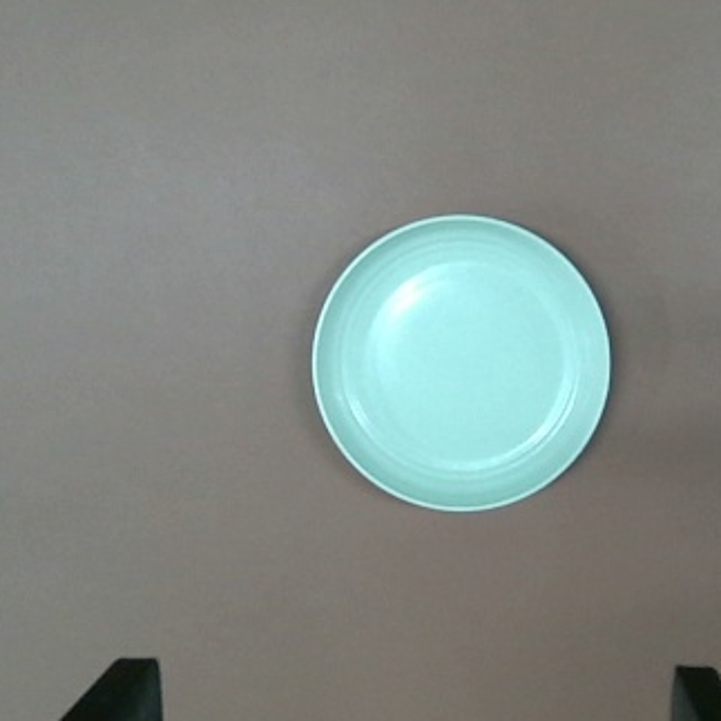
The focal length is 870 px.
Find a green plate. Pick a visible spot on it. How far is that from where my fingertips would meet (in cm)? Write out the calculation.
Where the fingertips would meet: pixel (419, 709), depth ≈ 16.4 cm
Green plate: pixel (458, 344), depth ≈ 59.8 cm
Ahead = object depth − fingertip depth = 59.8 − 16.4 = 43.4 cm
Right of the fingertips ≈ 0.0 cm
Down from the fingertips ≈ -8.8 cm
Distance = √(ahead² + right² + down²) = √(43.4² + 0.0² + (-8.8)²) = 44.3 cm
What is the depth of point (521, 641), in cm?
63.3
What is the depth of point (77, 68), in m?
0.576
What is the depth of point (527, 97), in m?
0.579
